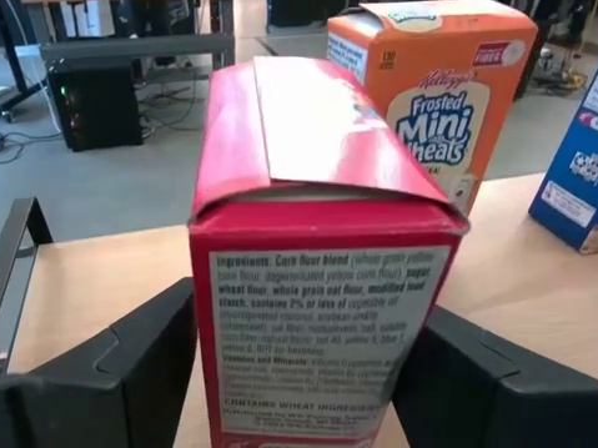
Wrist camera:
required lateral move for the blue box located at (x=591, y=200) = Right.
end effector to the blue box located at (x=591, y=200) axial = 11.3 cm.
